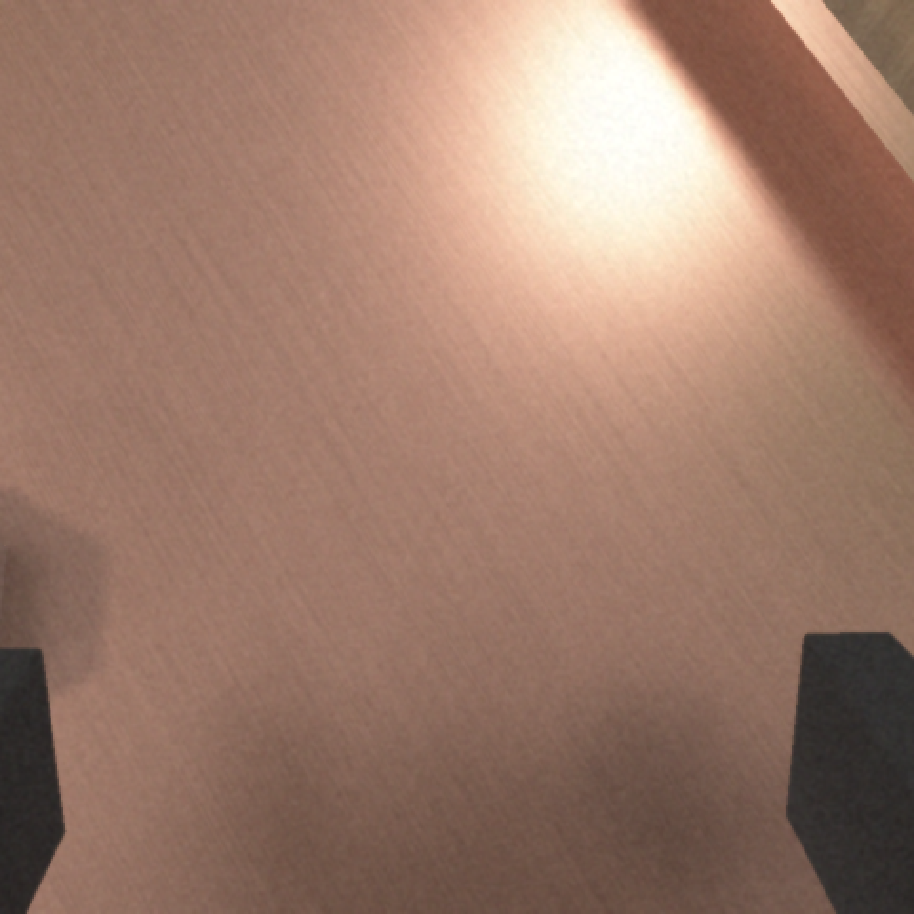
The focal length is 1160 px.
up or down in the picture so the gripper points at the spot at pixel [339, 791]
Down.

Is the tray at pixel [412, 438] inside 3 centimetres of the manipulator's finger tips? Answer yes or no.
No.

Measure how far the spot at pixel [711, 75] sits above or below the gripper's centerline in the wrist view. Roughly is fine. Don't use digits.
Six centimetres up.

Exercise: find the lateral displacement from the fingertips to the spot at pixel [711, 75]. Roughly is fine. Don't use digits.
Five centimetres to the right.

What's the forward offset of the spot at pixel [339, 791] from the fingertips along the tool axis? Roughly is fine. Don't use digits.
Five centimetres.

